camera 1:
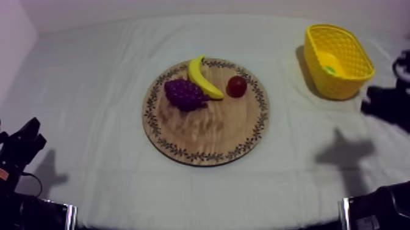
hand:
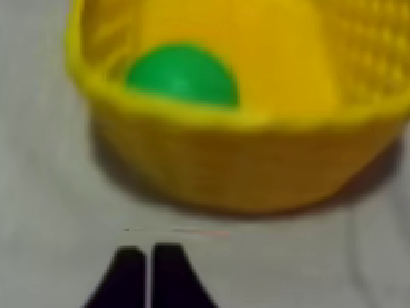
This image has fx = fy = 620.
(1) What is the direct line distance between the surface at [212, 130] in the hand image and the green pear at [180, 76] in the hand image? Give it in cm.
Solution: 5.3
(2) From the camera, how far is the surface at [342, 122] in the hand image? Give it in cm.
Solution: 24.7
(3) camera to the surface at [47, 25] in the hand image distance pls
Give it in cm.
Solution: 40.5
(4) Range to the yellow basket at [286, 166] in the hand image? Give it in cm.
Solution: 27.8
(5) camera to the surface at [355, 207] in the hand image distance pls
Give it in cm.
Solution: 34.6
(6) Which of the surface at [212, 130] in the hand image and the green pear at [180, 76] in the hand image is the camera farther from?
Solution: green pear at [180, 76] in the hand image
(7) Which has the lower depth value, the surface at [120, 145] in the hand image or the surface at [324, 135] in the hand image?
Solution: surface at [324, 135] in the hand image
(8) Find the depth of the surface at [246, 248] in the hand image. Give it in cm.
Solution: 32.9
